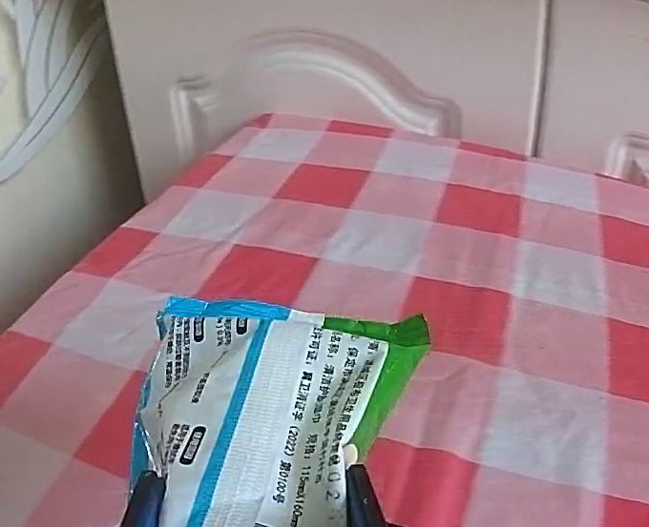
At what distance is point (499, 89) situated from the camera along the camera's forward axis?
439 millimetres

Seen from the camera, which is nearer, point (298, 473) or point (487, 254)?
point (298, 473)

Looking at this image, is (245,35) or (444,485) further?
(245,35)

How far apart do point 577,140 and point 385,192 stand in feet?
0.580

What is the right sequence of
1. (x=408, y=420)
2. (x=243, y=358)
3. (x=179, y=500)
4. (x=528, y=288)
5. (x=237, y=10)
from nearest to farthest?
1. (x=179, y=500)
2. (x=243, y=358)
3. (x=408, y=420)
4. (x=528, y=288)
5. (x=237, y=10)

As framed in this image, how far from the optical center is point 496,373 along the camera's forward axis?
263 mm

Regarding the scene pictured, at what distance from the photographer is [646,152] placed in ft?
1.374

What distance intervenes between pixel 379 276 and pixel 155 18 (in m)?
0.353

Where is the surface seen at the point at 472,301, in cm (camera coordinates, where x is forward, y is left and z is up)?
(30.5, -7.9, -1.9)

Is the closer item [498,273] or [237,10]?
[498,273]

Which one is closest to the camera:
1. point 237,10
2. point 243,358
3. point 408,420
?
point 243,358

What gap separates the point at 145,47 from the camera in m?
0.524

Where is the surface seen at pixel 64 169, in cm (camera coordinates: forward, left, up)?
(62.6, 29.7, 11.6)

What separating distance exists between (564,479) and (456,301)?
117 millimetres

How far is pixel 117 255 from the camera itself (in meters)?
0.353

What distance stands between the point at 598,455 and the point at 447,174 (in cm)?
24.7

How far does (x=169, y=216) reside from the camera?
0.390 meters

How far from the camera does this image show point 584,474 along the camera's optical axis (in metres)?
0.215

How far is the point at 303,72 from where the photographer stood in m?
0.491

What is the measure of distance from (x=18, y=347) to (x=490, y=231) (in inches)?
11.38

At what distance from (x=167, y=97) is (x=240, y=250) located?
274 millimetres

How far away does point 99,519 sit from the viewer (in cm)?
20.4

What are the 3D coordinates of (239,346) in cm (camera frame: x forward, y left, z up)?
(13.0, 1.9, -1.9)
